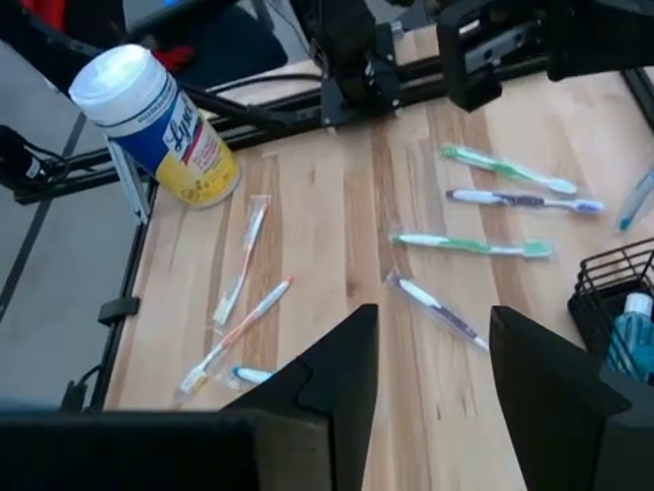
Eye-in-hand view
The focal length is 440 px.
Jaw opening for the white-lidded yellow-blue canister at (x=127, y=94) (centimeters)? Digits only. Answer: 10.4
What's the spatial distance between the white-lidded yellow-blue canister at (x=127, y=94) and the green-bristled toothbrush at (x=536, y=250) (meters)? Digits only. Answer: 0.504
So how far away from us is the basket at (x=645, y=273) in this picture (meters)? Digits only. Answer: 0.432
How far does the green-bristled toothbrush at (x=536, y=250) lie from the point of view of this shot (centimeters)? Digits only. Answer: 50.0
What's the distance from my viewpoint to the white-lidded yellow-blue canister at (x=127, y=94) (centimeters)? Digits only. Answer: 50.9
